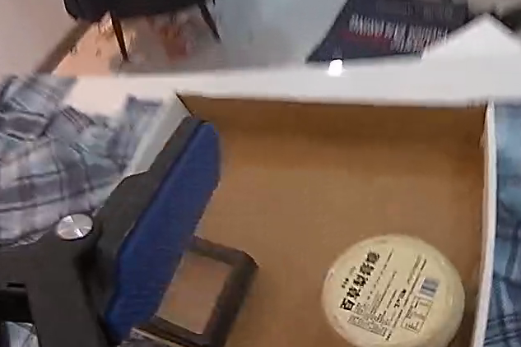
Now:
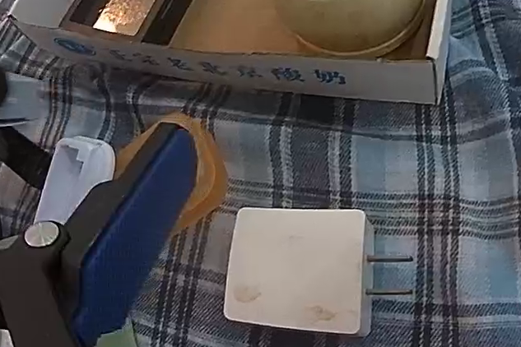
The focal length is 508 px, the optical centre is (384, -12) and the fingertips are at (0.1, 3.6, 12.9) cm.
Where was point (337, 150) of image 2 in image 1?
out of view
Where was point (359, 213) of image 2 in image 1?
out of view
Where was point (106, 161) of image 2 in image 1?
out of view
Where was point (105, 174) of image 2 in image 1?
out of view
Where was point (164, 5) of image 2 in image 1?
[226, 308]
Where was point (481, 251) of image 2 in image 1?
out of view
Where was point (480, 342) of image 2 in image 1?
out of view
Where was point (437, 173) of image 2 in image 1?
out of view
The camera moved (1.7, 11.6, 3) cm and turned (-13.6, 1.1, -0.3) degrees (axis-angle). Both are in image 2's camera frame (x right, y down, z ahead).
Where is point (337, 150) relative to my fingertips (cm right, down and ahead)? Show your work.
In image 1: out of view, so can't triangulate
Depth by eye ≈ 19.5 cm
Right of the camera ≈ -1.9 cm
Down from the camera ≈ 6.5 cm
Offset = (right, down, depth) - fingertips = (-1.9, 6.5, 19.5) - (0.1, 3.6, 12.9) = (-2.0, 2.9, 6.6) cm
Between the fingers? no
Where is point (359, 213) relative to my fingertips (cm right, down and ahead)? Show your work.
In image 1: out of view, so can't triangulate
Depth by eye ≈ 16.4 cm
Right of the camera ≈ -0.9 cm
Down from the camera ≈ 7.8 cm
Offset = (right, down, depth) - fingertips = (-0.9, 7.8, 16.4) - (0.1, 3.6, 12.9) = (-1.0, 4.2, 3.5) cm
Between the fingers? no
